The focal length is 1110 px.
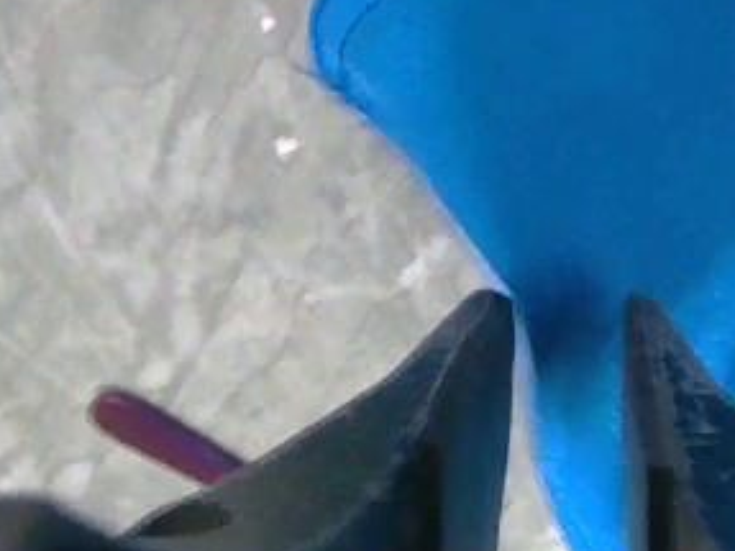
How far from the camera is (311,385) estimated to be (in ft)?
0.754

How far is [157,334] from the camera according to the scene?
0.791ft

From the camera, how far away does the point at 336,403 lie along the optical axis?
0.229m

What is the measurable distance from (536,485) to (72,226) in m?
0.106

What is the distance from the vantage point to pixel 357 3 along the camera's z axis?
0.185 metres

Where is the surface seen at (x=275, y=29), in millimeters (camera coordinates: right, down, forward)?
(-15, -44, 201)

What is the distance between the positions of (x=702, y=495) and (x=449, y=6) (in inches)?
4.63

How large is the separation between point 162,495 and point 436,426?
0.560 ft

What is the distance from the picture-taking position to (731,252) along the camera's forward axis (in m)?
0.178

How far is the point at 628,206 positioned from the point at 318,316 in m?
0.069

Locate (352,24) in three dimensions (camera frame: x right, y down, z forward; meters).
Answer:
(-0.002, -0.042, 0.187)

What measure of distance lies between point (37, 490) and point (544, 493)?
0.121m

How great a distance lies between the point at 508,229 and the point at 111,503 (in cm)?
12.3

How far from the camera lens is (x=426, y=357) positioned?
118mm

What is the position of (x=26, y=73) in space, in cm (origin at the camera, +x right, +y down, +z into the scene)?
(-6.3, -3.9, 22.8)

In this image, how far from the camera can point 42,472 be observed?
0.271 m

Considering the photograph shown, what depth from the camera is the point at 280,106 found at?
0.207m

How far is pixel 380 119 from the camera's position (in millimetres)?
194
